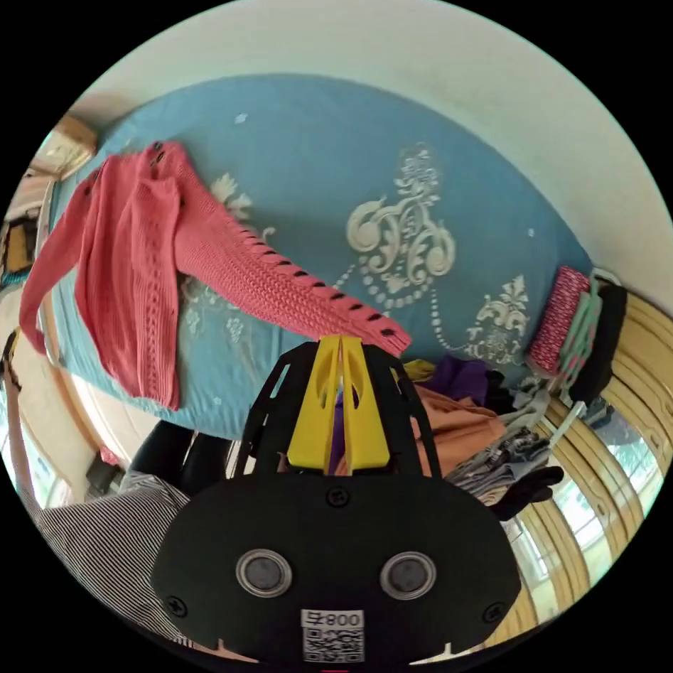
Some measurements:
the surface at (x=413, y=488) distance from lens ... 1.7 inches
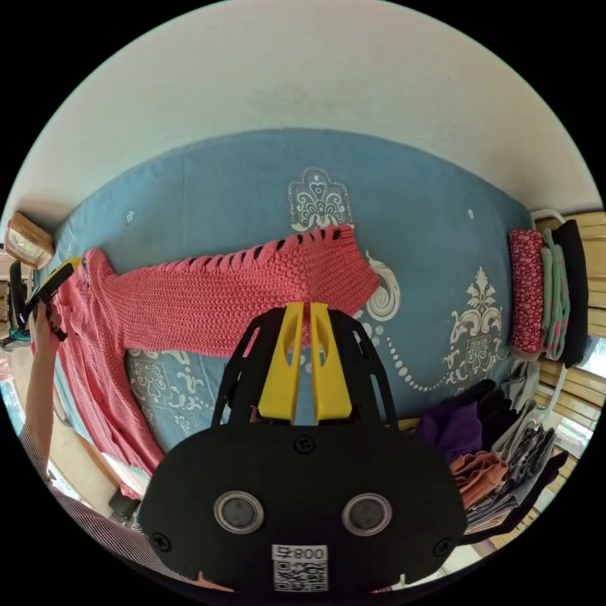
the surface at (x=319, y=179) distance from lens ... 10.0 inches
